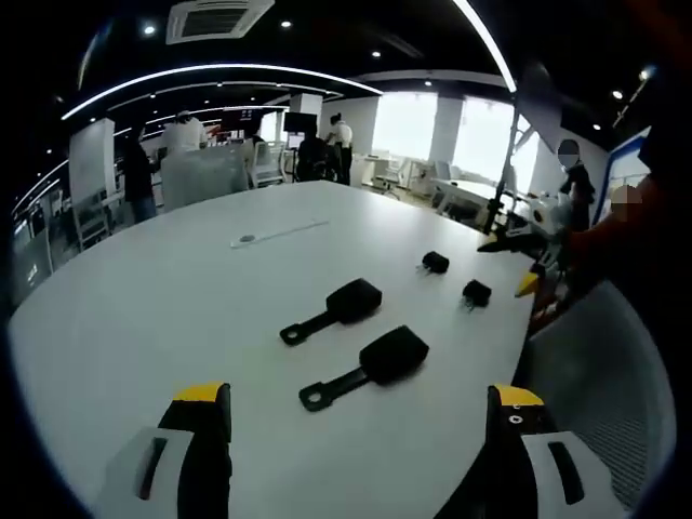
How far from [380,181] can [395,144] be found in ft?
3.933

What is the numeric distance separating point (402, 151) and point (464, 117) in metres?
1.658

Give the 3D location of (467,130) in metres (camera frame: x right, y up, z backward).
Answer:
(2.318, 2.995, -3.627)

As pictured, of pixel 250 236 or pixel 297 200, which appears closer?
pixel 250 236

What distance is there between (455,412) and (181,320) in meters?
0.377

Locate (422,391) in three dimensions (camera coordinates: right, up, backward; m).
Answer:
(0.075, -0.131, -0.226)

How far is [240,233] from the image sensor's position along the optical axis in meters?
0.497

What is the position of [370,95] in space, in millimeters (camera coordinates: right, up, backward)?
(376, 4554, -4499)

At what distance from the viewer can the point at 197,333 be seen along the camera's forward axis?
0.812ft

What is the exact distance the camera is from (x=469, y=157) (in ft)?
12.479

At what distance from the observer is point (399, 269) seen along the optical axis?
439 mm

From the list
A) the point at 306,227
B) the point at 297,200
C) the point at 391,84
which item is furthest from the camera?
the point at 391,84

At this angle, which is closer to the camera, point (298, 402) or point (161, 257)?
point (298, 402)

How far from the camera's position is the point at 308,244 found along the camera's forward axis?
482 mm

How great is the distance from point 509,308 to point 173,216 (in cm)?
97.6

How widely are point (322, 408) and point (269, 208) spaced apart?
63.4cm

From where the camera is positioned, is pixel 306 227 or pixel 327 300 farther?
pixel 306 227

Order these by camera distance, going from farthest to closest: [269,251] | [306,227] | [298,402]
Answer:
[306,227] → [269,251] → [298,402]

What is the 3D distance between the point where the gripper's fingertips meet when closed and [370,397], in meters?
0.125

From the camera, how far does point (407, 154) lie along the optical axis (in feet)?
14.786

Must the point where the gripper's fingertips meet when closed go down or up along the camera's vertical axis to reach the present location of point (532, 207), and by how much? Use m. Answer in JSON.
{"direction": "up", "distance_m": 0.174}

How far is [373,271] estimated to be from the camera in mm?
423

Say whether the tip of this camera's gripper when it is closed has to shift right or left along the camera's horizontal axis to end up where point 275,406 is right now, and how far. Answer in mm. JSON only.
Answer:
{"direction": "left", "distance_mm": 85}

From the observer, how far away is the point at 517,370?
10.19 inches

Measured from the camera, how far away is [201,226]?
1.694 ft

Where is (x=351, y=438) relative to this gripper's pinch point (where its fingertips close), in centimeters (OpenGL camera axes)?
(-0.7, -9.5, -6.1)

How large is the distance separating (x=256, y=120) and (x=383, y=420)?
699.1cm
